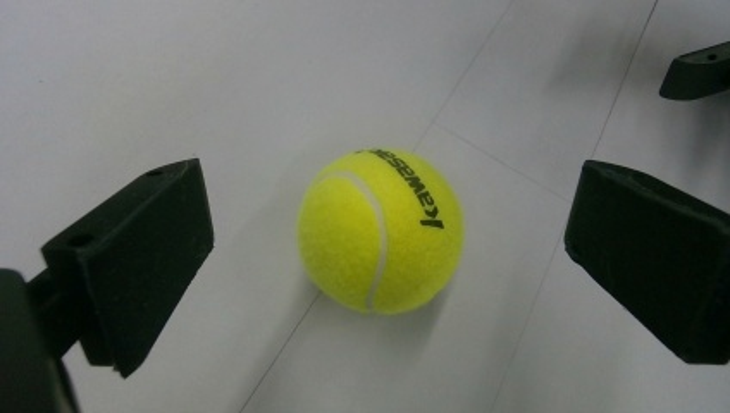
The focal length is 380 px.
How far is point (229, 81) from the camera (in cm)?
21.4
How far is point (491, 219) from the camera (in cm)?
20.1
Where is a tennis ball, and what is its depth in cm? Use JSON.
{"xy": [381, 228], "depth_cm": 12.3}
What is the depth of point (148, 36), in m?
0.219
